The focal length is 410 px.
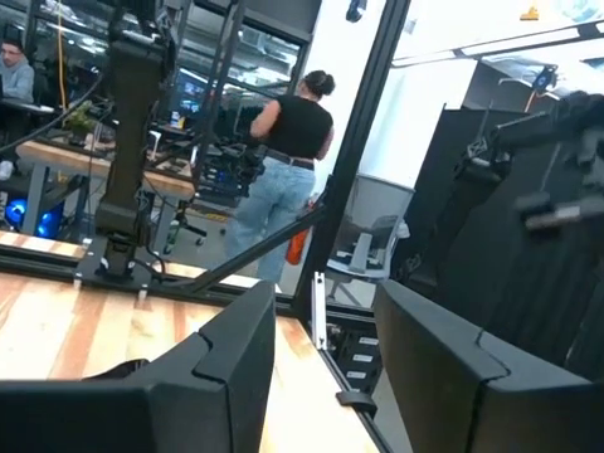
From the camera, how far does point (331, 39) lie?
426.7 cm

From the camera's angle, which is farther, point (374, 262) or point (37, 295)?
point (374, 262)

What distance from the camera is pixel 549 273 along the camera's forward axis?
190.6 cm

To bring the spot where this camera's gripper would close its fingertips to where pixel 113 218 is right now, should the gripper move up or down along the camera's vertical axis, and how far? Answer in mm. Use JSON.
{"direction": "up", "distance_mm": 34}

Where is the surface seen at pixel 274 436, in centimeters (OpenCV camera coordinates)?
(-3.2, 24.9, 48.0)

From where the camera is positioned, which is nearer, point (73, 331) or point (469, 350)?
point (469, 350)

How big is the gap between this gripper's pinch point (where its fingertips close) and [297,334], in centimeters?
67.5

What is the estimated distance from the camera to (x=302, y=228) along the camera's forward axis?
0.762m

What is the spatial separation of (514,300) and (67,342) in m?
2.045

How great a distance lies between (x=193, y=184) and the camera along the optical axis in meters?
2.020

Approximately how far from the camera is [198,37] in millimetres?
3820

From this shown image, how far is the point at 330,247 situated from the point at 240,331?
0.718m

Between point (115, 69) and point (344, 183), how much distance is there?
419 millimetres

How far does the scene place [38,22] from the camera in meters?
3.498

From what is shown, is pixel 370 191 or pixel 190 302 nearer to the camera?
pixel 190 302

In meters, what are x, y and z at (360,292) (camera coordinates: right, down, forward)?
(0.414, 0.471, 2.914)

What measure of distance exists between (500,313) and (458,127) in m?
1.231

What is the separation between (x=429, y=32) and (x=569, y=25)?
1287 millimetres

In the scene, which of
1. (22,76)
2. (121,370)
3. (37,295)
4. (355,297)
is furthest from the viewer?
(22,76)

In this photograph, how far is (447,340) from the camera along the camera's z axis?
0.071 m

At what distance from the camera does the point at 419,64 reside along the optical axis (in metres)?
3.853

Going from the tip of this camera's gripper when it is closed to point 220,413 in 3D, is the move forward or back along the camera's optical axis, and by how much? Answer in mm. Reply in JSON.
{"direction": "back", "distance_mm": 56}

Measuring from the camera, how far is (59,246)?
2.594 feet

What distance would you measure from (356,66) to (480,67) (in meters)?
1.196

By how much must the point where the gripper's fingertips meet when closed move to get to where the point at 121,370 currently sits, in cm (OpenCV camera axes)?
(-21.5, 14.6, 35.0)

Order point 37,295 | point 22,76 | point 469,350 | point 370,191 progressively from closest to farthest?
1. point 469,350
2. point 37,295
3. point 370,191
4. point 22,76

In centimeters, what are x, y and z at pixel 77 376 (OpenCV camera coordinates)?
(-26.8, 17.9, 47.3)
